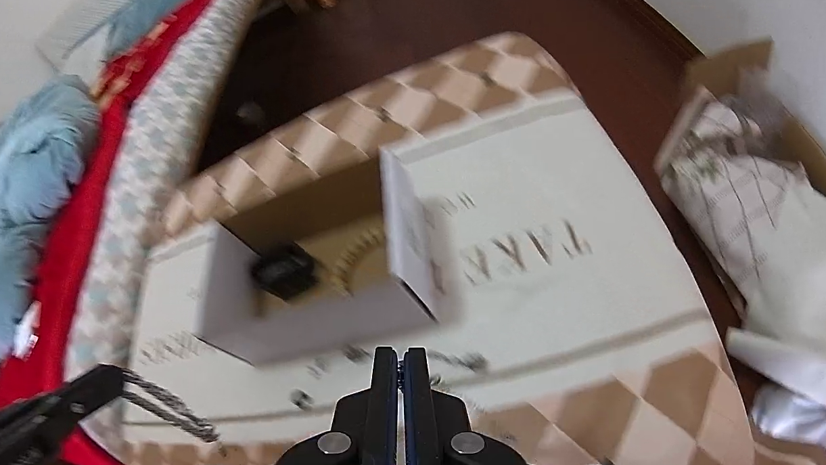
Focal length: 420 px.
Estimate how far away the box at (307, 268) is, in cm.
35.5
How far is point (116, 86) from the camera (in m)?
1.140
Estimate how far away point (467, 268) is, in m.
0.317
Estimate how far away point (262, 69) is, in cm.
170.8
